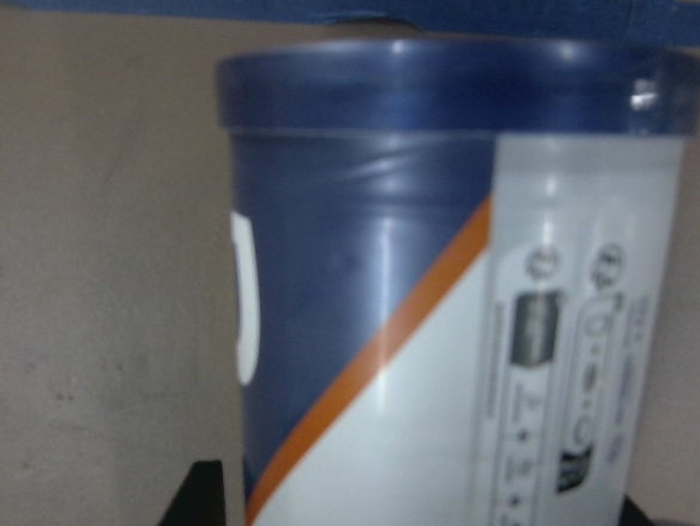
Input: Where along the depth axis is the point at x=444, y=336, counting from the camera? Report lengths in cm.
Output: 7.8 centimetres
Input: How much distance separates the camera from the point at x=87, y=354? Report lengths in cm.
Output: 14.7 centimetres
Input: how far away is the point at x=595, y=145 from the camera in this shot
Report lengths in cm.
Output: 8.5 centimetres
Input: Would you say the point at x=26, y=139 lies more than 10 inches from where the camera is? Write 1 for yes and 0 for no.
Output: 0
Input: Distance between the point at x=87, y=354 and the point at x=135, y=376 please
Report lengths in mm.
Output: 14 millimetres
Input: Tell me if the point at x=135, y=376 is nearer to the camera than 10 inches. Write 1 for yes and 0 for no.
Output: 1
